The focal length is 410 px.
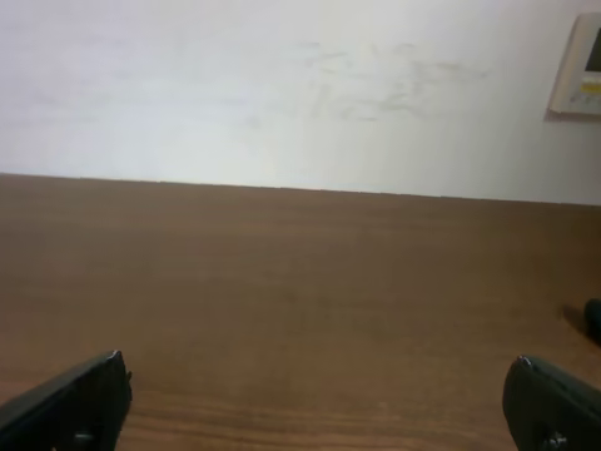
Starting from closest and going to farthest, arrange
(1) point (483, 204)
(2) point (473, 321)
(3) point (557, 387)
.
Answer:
(3) point (557, 387), (2) point (473, 321), (1) point (483, 204)

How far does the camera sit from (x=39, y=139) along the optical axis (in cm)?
62.9

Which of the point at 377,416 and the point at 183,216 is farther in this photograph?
the point at 183,216

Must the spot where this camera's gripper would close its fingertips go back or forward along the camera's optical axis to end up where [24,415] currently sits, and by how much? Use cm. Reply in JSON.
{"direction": "back", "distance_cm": 3.0}

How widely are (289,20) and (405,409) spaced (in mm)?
478

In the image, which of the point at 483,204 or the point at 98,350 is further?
the point at 483,204

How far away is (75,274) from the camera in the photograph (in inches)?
17.05

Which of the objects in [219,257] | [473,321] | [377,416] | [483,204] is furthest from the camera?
[483,204]

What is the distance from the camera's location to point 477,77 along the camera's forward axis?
553 millimetres

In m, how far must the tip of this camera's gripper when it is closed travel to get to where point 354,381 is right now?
0.242

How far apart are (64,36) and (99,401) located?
24.47 inches

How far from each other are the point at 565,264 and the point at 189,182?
1.766ft

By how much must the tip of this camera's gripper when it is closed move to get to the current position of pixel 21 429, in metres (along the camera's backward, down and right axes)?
(0.031, -0.003, -0.046)

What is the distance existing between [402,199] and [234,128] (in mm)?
276

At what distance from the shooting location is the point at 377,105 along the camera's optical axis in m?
0.580

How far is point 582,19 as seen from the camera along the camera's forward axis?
0.504 meters

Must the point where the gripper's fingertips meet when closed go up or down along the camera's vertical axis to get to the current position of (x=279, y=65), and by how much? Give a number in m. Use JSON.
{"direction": "up", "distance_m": 0.255}

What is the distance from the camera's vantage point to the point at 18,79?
58.8cm

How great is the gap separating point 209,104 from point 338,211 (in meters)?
0.242

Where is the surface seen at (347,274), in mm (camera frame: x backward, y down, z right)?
(-444, 54, 52)

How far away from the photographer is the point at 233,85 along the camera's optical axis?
0.577 metres

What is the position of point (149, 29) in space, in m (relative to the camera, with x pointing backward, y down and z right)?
(-0.548, -0.263, -0.201)

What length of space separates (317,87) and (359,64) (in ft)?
0.216

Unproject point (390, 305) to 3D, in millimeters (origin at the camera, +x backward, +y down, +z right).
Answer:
(-402, 79, 90)

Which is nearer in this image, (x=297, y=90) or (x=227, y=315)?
(x=227, y=315)

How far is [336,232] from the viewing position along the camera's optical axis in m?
0.529

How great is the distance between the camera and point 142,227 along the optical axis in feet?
1.723
